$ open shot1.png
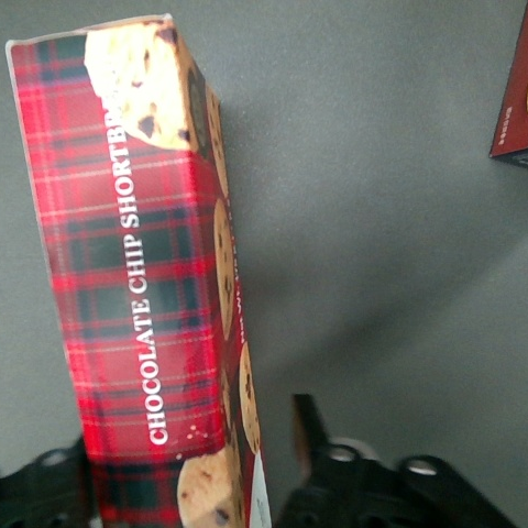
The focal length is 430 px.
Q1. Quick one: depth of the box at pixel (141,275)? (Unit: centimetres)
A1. about 10.1 cm

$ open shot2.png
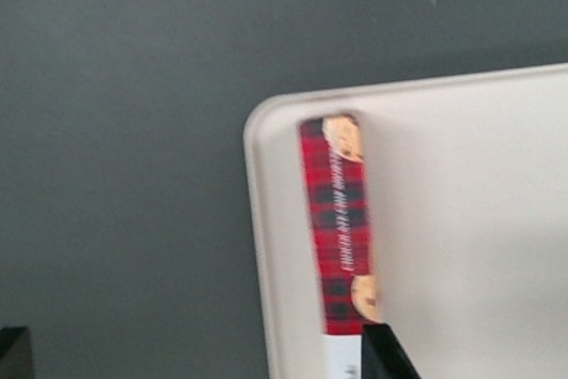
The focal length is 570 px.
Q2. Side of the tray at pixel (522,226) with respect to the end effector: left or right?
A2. right

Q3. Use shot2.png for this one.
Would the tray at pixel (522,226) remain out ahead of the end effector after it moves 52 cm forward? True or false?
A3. false

